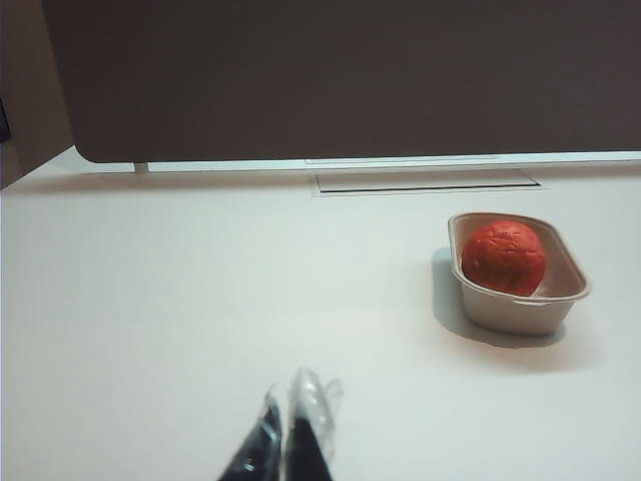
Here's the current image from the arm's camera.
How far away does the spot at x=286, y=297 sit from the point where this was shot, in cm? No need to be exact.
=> 46 cm or so.
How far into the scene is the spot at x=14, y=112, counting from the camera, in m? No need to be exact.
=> The camera is 2.44 m from the spot at x=14, y=112.
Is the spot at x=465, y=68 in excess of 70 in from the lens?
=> no
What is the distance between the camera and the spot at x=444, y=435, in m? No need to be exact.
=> It's roughly 0.30 m from the lens.
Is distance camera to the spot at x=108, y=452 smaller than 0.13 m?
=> no
